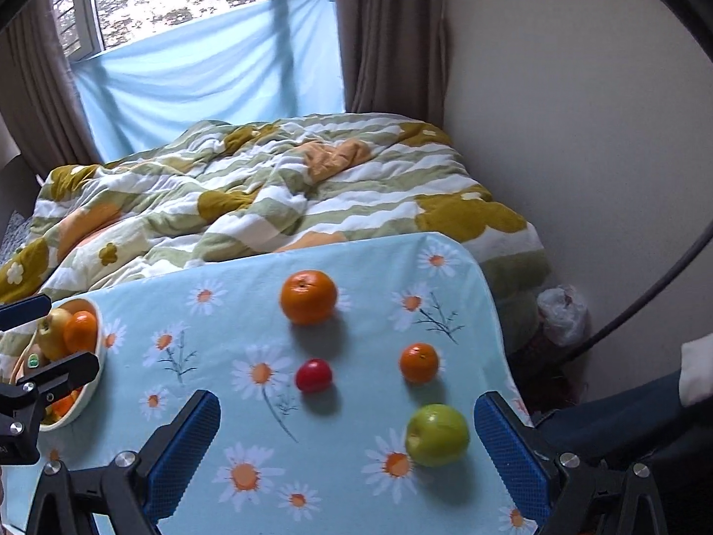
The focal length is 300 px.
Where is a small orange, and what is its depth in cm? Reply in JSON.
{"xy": [419, 363], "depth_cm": 25.6}
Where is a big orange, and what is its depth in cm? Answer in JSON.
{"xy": [308, 296], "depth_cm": 28.5}
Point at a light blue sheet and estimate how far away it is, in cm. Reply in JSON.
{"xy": [206, 86], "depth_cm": 102.3}
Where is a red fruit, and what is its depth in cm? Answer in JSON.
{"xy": [313, 375], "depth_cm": 26.1}
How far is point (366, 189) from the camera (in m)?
0.753
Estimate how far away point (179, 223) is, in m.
0.683
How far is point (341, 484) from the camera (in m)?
0.226
